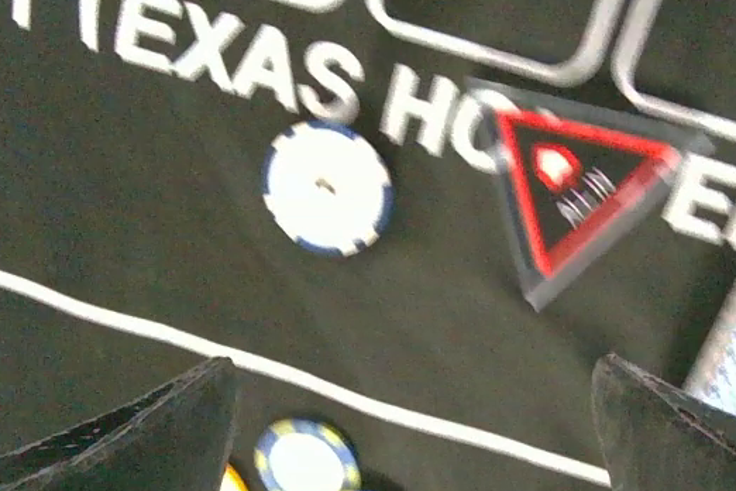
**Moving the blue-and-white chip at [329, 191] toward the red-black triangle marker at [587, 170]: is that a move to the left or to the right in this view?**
Right.

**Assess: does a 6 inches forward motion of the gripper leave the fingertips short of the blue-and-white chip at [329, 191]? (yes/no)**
No.

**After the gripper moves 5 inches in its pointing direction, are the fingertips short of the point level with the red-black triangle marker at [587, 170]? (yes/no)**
No.

